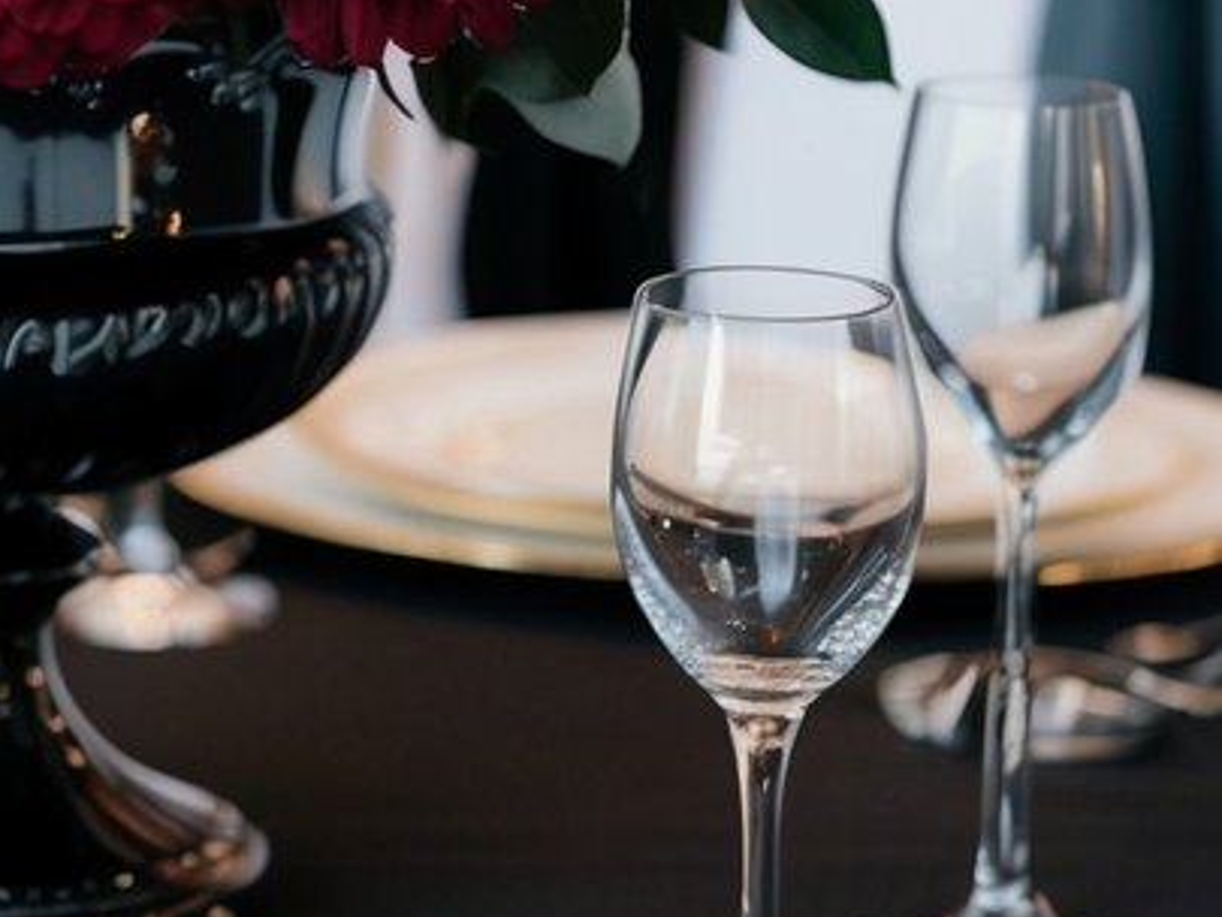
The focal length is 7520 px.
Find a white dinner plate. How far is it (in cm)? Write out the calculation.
Pixel: (559, 435)
Endpoints: (309, 405), (1175, 472)
Size in pixels = √((1175 − 309)² + (472 − 405)²) = 869 px
True size ≈ 23.5 cm
Distance = focal length × true size / size in pixels = 7520 × 23.5 / 869 = 203.4 cm
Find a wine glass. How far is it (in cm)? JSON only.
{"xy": [1024, 393], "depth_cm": 176.3}
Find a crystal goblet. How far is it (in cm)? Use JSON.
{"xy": [761, 622], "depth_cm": 160.5}
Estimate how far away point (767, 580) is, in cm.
160.2
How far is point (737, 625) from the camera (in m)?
1.608
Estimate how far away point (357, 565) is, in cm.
197.1
